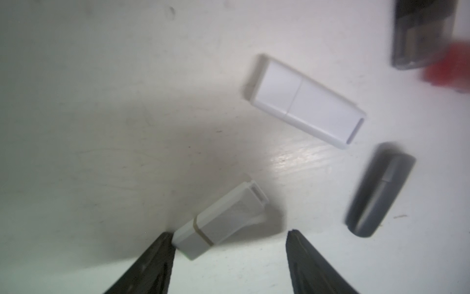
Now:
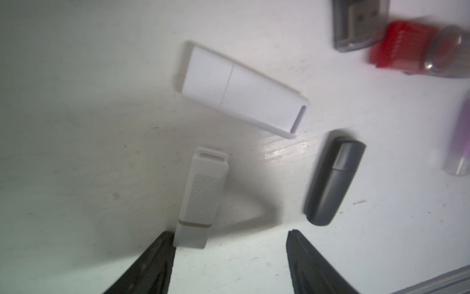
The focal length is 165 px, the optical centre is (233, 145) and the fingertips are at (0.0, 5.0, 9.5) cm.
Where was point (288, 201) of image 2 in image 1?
[331, 210]
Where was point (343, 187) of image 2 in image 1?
[388, 200]
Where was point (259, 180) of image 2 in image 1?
[305, 187]
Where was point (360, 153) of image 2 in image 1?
[409, 167]
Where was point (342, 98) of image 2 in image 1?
[395, 112]
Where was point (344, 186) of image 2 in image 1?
[390, 199]
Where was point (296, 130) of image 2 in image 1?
[351, 141]
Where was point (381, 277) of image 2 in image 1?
out of view
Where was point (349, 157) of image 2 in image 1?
[399, 170]
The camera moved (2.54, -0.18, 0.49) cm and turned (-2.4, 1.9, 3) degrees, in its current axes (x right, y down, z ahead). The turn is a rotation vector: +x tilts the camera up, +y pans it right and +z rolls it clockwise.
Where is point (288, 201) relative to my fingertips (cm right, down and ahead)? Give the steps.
Same point in image 1: (331, 210)
Lens distortion: small
With the camera's turn undone = (331, 210) rotated by (2.4, -1.9, -3) degrees = (325, 196)
Parallax in x = 325 - 288 = 37 px
Pixels from centre = 325 - 233 = 92 px
Depth = (focal length · move right - pixels from centre · move ahead) / parallax = (165 · 2.54 - 92 · 0.49) / 37 = (419.1 - 45.08) / 37 = 374.02 / 37 = 10.1 cm
Right of the camera ≈ 3.4 cm
Down from the camera ≈ 3.2 cm
From the fingertips = (right, down, depth) - fingertips = (3.4, 3.2, 10.1) - (0.0, 5.0, 9.5) = (3.4, -1.8, 0.6) cm
Between the fingers? maybe
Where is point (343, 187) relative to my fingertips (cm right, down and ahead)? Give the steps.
Same point in image 1: (388, 200)
Lens distortion: small
With the camera's turn undone = (388, 200) rotated by (2.4, -1.9, -3) degrees = (379, 183)
Parallax in x = 379 - 343 = 36 px
Pixels from centre = 379 - 233 = 146 px
Depth = (focal length · move right - pixels from centre · move ahead) / parallax = (165 · 2.54 - 146 · 0.49) / 36 = (419.1 - 71.54) / 36 = 347.56 / 36 = 9.7 cm
Right of the camera ≈ 6.5 cm
Down from the camera ≈ 2.3 cm
From the fingertips = (right, down, depth) - fingertips = (6.5, 2.3, 9.7) - (0.0, 5.0, 9.5) = (6.5, -2.7, 0.2) cm
Between the fingers? no
